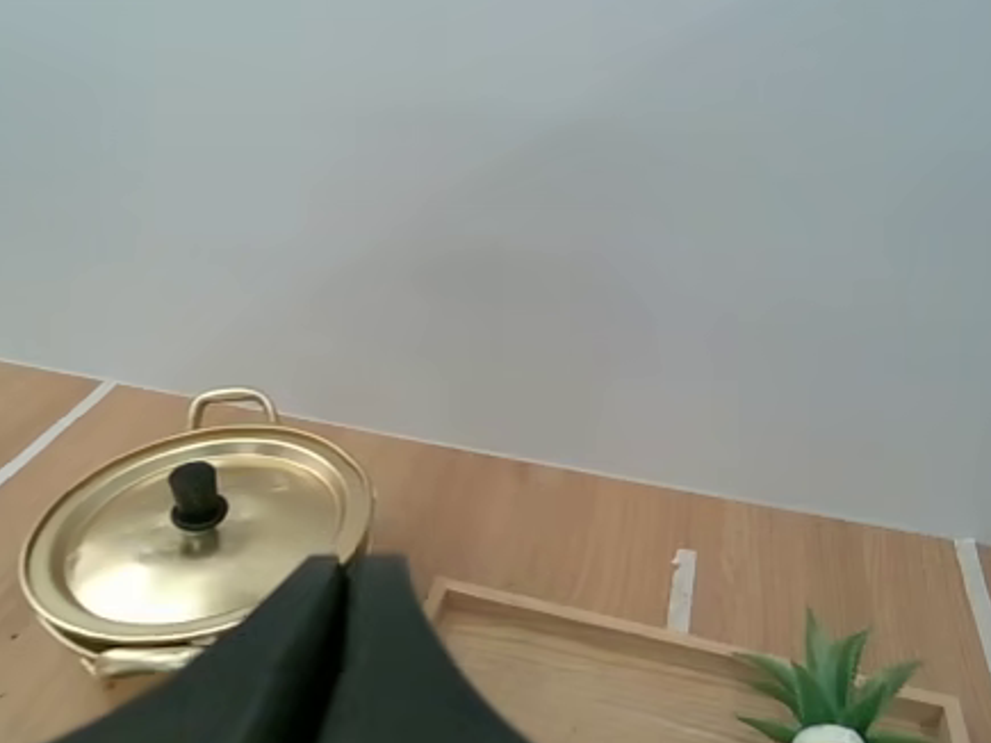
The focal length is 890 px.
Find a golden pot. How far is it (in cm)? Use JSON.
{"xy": [156, 554], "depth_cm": 41.6}
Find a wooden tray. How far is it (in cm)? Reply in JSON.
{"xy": [632, 703], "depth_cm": 42.6}
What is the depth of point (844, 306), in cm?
49.0
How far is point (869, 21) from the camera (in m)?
0.417
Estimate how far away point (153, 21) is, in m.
0.528
